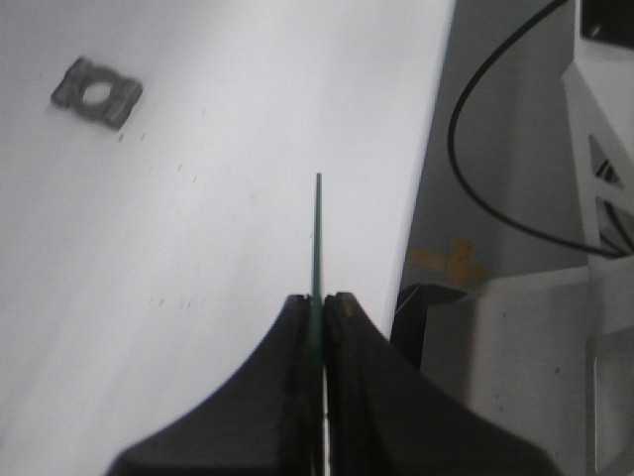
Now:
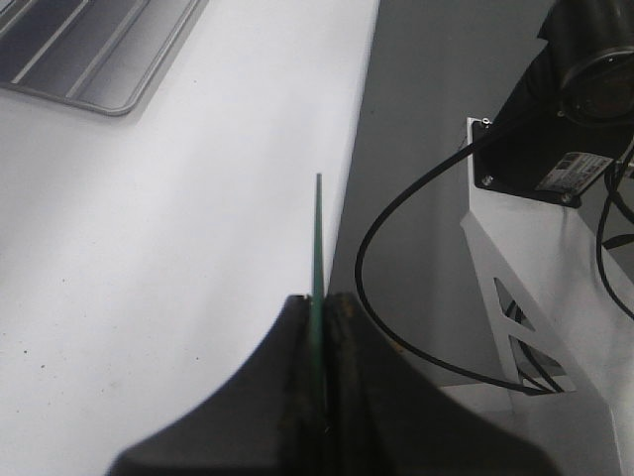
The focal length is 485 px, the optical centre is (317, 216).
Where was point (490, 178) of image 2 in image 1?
[598, 28]
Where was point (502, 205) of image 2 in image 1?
[608, 58]
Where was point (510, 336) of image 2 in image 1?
[597, 198]
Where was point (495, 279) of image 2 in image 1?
[590, 136]
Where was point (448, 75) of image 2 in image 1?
out of view
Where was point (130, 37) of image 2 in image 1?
out of view
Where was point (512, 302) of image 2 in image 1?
[605, 162]
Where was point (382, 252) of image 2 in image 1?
[456, 150]
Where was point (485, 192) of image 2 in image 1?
[591, 43]
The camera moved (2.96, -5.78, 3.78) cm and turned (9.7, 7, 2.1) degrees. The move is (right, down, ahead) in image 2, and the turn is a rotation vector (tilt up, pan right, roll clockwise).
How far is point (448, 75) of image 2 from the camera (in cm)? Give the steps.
Same point in image 1: out of view, so can't triangulate
Estimated depth ≈ 177.7 cm
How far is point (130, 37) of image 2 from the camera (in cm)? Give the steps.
Same point in image 1: out of view, so can't triangulate
Estimated depth ≈ 45.1 cm
